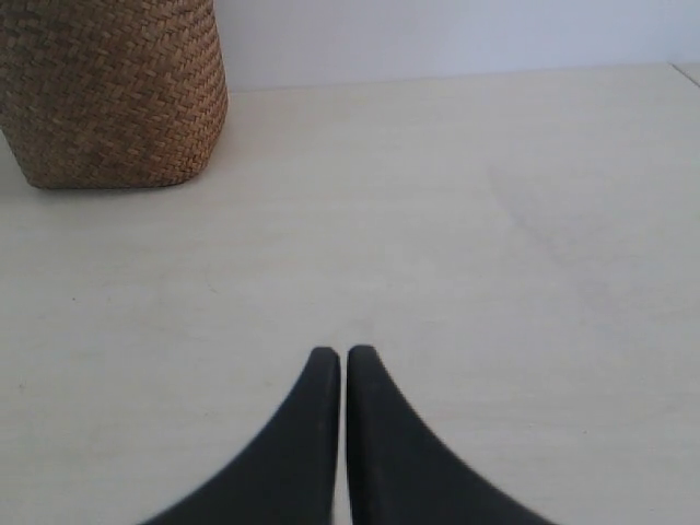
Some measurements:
**How far do I shift left or right to line up with the basket at (109, 94)? Use a full sentence.**
Compared with the fingertips, the basket at (109, 94) sits off to the side by 0.178 m to the left.

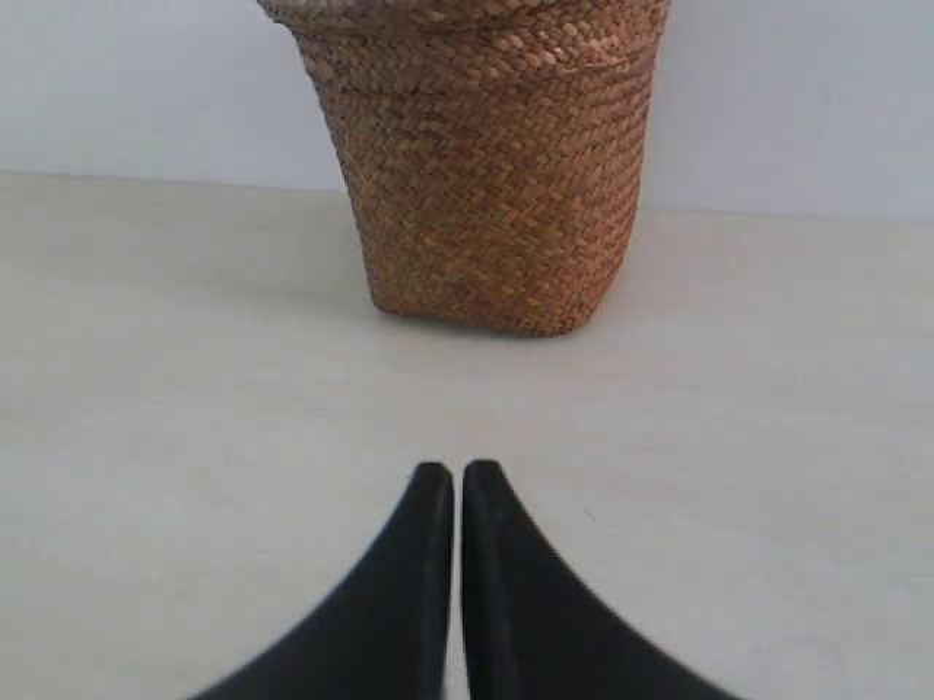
**How far do I shift left or right to line up with the basket at (491, 175)? Use a full sentence.**
Compared with the fingertips, the basket at (491, 175) sits off to the side by 0.019 m to the right.

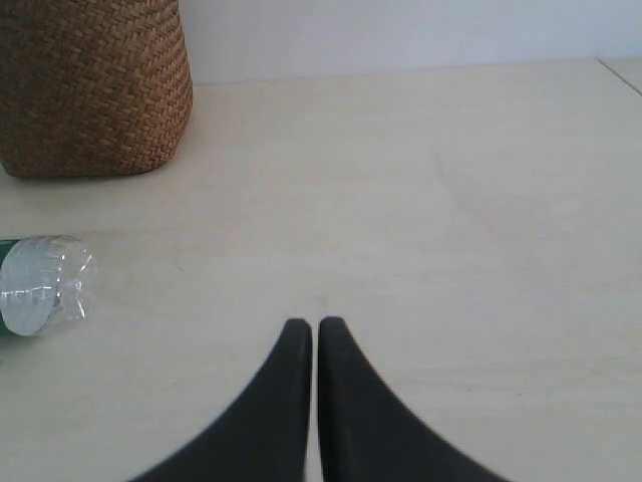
**How far do I shift left or right to line up with the basket at (91, 90)? Use a full sentence.**
Compared with the fingertips, the basket at (91, 90) sits off to the side by 0.186 m to the left.

